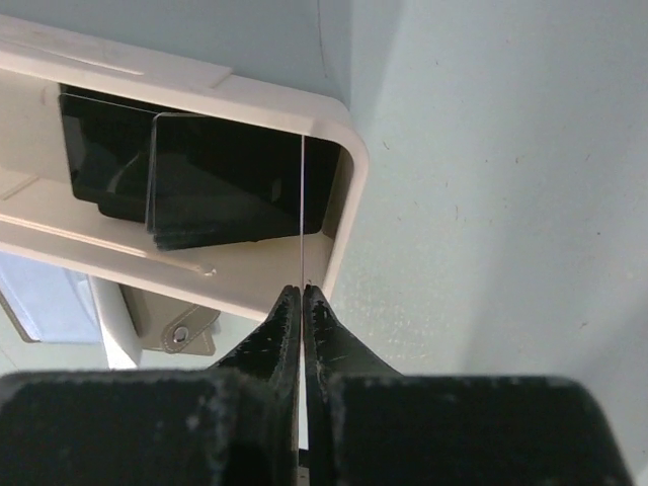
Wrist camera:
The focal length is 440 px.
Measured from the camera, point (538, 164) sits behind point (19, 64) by 0.06 m.
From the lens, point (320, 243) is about 0.22 m away.
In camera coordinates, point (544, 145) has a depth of 0.21 m.
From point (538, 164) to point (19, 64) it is 0.22 m.
